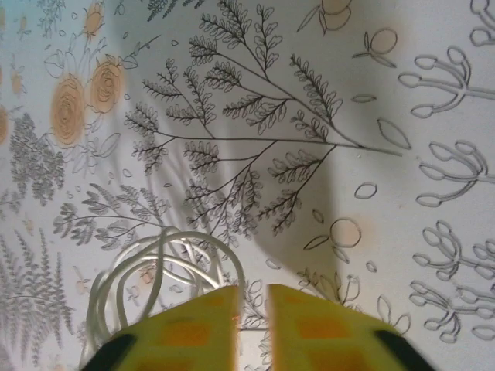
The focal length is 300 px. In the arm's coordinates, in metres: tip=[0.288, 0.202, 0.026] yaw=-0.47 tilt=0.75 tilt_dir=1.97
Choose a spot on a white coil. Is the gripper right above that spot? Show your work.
White coil: at (155, 259)
Where the gripper would land: (274, 289)
Error right in the image ≈ -0.060 m
Error up in the image ≈ 0.005 m
Image right, in the arm's axes = (cos(yaw), sin(yaw)) = (cos(-0.47), sin(-0.47)) = (0.892, -0.453)
Image up, in the arm's axes = (-sin(yaw), cos(yaw)) = (0.453, 0.892)
Move = error right × image right + error up × image up = -0.060 × (0.892, -0.453) + 0.005 × (0.453, 0.892) = (-0.051, 0.032) m
New position = tip + move = (0.288, 0.202) + (-0.051, 0.032) = (0.237, 0.234) m
Length of the move = √((-0.051)² + 0.032²) = 0.060 m
Lined up (within 0.02 m)? 0.060 ≥ 0.02, so no
